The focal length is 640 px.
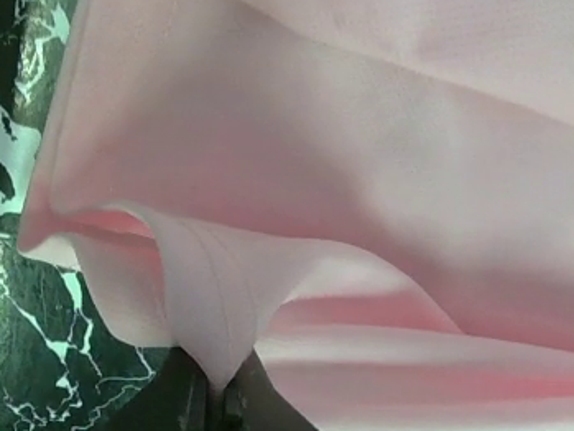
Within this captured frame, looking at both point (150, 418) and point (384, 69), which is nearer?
point (150, 418)

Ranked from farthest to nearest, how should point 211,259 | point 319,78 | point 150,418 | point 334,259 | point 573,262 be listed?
1. point 573,262
2. point 334,259
3. point 319,78
4. point 211,259
5. point 150,418

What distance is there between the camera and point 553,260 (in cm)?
20.7

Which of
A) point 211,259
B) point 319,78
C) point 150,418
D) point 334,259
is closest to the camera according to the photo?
point 150,418

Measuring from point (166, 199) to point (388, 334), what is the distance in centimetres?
8.6

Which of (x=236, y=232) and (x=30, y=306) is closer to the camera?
(x=236, y=232)

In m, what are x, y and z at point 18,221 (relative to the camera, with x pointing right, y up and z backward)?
(-0.080, -0.002, -0.184)

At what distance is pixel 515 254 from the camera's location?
0.205 meters

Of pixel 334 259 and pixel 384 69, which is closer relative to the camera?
pixel 384 69

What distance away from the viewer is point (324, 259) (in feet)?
0.614

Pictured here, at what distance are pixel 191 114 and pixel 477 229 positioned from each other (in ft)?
0.305

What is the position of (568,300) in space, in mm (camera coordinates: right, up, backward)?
(92, -28, -217)

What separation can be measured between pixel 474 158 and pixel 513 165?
0.012 meters

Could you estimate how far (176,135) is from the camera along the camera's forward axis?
169 mm

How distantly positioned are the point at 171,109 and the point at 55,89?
1.17 inches

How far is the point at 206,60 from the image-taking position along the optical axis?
159mm

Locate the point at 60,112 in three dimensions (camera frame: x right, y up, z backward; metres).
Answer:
(-0.058, 0.026, -0.161)

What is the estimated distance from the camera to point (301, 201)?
18.4cm

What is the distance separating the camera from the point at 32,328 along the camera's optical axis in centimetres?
21.3

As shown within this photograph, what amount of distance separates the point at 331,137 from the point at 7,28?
0.085m

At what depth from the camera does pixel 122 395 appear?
0.784ft

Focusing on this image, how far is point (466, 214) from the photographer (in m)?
0.195

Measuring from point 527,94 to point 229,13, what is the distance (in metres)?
0.079
